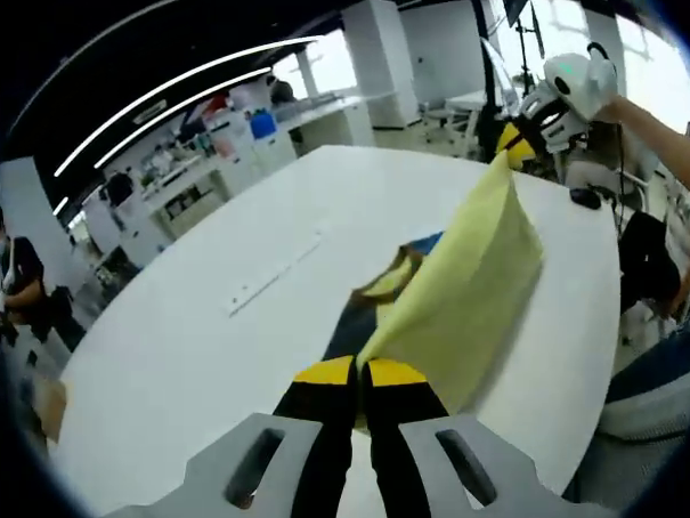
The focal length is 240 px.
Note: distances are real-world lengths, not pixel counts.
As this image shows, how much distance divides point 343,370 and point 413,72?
4.931 m

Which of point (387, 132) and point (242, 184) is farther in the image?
point (387, 132)

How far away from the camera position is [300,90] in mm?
4691

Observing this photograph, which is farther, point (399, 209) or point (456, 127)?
point (456, 127)

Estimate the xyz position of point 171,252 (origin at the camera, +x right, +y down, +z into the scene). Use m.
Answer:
(-0.630, -0.020, 0.715)

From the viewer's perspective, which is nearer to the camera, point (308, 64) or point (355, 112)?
point (355, 112)

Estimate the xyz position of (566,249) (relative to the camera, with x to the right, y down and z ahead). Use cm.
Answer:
(39.4, -1.6, 29.8)

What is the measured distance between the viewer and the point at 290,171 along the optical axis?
91.9 centimetres

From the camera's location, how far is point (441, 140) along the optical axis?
2.860 meters

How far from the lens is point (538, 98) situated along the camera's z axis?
0.167 metres

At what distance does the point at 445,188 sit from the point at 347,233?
265 millimetres

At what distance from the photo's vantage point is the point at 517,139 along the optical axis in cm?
21.1

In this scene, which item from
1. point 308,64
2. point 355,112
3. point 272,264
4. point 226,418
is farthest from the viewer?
point 308,64

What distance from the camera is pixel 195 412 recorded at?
10.69 inches

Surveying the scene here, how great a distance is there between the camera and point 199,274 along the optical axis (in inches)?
21.65

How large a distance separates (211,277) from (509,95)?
3.173 feet

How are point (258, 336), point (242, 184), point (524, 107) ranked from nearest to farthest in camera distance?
1. point (524, 107)
2. point (258, 336)
3. point (242, 184)

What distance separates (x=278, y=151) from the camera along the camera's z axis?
2157 millimetres

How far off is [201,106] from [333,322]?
639.6cm

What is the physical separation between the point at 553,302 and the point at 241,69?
22.079 ft

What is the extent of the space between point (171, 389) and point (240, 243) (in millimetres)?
401

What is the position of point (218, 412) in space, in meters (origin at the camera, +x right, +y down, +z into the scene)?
(-0.190, 0.225, 0.269)

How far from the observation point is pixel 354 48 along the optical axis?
10.212 ft
